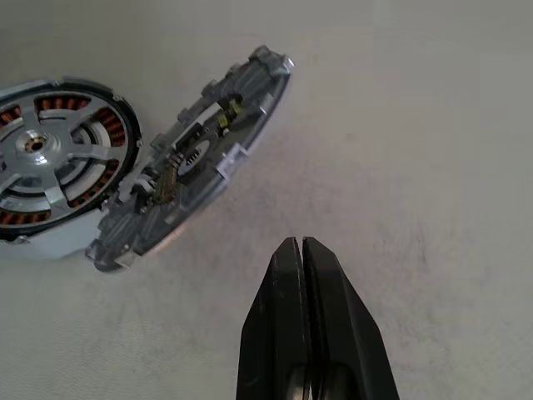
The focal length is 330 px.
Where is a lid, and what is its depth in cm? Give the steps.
Pixel: (251, 100)
Edges: (94, 262), (290, 60)
Apparent span = sqrt((290 - 94)**2 + (262 - 60)**2) = 281 px
Real span ~ 10.7 cm
Depth = focal length * real span / apparent span = 330 * 10.7 / 281 = 12.6 cm
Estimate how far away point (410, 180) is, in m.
0.19
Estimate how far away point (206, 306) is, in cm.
14.3
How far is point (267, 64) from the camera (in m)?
0.12
